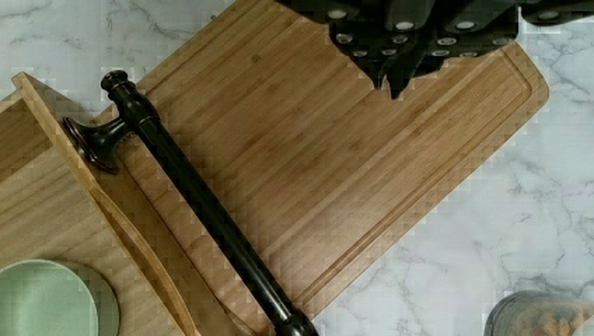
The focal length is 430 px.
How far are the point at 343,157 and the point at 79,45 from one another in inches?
12.19

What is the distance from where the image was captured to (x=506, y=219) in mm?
439

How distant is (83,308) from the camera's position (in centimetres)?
39.9

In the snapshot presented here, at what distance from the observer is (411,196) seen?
0.434 metres

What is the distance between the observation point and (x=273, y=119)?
0.449 metres

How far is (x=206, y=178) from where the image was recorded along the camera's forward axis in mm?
440

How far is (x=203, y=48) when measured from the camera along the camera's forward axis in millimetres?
460

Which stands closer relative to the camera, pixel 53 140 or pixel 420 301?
pixel 53 140

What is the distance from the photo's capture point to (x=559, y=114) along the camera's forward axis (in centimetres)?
45.4

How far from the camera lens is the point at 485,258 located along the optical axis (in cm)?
43.3

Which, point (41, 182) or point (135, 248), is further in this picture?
point (41, 182)

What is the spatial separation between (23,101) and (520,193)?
18.18 inches

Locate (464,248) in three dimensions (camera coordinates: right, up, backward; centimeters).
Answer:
(16.1, -8.6, -43.5)

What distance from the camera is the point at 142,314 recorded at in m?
0.407

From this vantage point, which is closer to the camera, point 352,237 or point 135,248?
point 135,248

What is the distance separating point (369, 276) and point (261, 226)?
0.394ft

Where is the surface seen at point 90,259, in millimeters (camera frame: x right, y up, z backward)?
(-203, -92, -412)

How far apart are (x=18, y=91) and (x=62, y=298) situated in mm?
191

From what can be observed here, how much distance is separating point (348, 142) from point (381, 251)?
0.114 metres

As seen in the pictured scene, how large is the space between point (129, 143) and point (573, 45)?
0.480m

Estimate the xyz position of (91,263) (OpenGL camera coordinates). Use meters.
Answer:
(-0.201, -0.096, -0.412)
